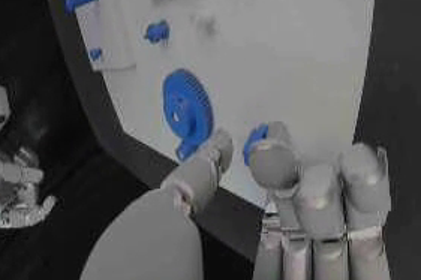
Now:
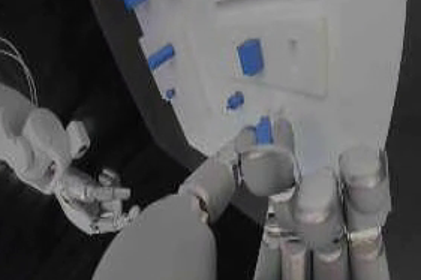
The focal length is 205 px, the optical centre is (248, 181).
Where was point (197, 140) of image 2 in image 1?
[125, 114]
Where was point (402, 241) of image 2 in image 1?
[392, 209]
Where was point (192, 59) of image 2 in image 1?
out of view
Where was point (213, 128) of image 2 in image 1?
[140, 91]
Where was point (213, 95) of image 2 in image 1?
[136, 37]
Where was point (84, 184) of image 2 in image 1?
out of view
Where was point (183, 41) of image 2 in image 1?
out of view
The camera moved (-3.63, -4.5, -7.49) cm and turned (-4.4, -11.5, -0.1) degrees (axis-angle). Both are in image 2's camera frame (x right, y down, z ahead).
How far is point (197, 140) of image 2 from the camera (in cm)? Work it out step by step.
Same point in image 1: (125, 114)
Lens distortion: too large to triangulate
Estimated depth ≈ 42.4 cm
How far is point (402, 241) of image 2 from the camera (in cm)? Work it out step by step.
Same point in image 1: (392, 209)
Lens distortion: too large to triangulate
Estimated depth ≈ 18.3 cm
